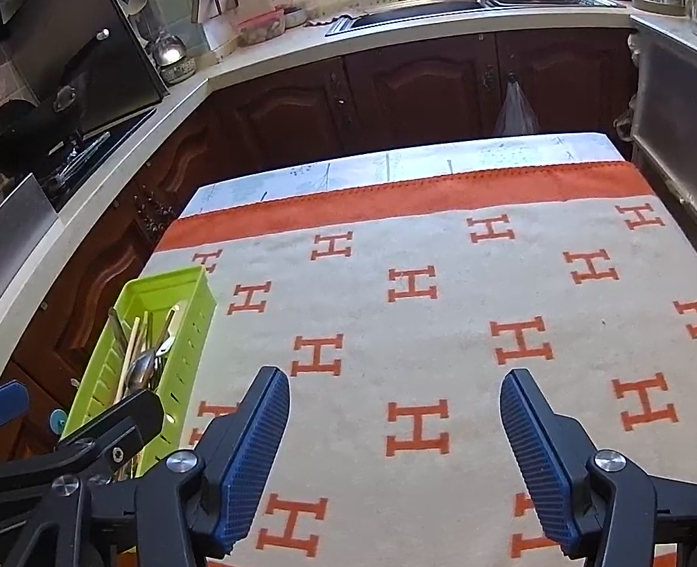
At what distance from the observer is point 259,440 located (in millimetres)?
97

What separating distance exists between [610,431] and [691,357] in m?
0.102

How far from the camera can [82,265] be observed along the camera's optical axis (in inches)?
22.78

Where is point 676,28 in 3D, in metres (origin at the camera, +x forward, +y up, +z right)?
(0.587, 0.559, 0.695)

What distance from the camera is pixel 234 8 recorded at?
3.736ft

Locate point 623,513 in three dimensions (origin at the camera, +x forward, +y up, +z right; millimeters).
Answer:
(57, -43, 48)

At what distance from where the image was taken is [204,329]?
0.427m

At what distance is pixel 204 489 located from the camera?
3.00 inches

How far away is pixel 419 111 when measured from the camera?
0.986m

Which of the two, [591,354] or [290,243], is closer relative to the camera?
[591,354]

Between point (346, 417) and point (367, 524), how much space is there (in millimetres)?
89

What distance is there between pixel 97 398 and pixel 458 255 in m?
0.401

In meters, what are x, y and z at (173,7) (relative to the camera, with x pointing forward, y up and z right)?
(0.966, 0.782, -0.531)

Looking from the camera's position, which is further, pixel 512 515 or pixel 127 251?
pixel 127 251

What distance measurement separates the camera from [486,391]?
0.303 m

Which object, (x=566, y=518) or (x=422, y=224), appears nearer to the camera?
(x=566, y=518)

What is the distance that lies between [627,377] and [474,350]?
0.419ft

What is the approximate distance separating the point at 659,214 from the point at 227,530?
1.617 ft

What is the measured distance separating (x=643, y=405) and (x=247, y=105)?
1.061m

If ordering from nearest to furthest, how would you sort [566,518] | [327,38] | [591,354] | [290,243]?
1. [566,518]
2. [591,354]
3. [290,243]
4. [327,38]

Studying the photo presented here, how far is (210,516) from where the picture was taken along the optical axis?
71 mm

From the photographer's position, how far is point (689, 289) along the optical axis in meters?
0.301

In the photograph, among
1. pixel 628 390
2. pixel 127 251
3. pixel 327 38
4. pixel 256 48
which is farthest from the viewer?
pixel 256 48
